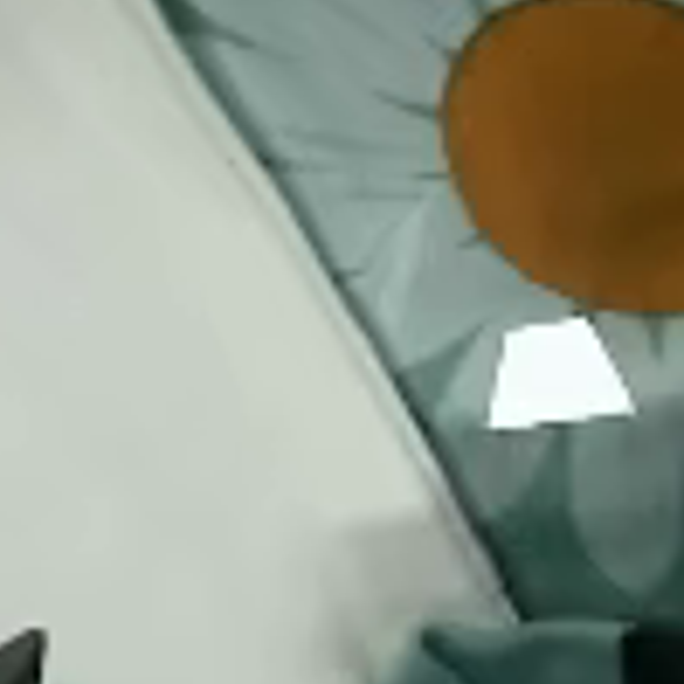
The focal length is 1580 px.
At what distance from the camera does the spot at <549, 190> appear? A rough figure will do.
17 cm
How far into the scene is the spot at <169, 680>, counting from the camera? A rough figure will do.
25 cm
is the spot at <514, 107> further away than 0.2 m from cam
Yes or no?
No
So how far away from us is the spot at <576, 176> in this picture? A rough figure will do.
16 cm
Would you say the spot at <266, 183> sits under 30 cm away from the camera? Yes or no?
Yes
